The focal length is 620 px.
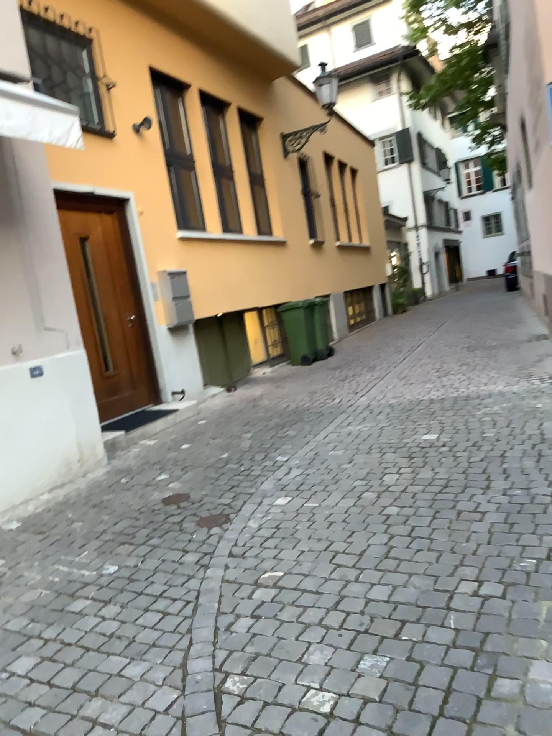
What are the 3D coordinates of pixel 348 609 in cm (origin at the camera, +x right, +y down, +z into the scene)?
(29, 100, 247)

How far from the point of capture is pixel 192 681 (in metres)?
2.21

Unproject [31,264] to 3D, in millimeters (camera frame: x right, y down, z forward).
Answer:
(-1846, -725, 4688)

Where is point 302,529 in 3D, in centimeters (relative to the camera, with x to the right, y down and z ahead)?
(15, 91, 333)

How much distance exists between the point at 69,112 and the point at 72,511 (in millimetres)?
2661

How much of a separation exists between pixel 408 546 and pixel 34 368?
3099 millimetres

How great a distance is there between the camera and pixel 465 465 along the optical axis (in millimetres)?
3844

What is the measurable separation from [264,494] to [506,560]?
5.60ft

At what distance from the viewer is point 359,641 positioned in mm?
2258

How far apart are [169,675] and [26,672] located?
1.96ft

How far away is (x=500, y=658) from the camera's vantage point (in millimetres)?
2033

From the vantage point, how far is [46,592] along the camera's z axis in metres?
3.02

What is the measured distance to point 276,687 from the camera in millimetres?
2098

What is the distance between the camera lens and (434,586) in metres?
2.53

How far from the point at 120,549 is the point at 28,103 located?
2.80 metres

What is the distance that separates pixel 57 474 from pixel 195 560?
6.58ft

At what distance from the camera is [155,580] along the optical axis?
300 centimetres

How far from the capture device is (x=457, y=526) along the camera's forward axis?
302 cm
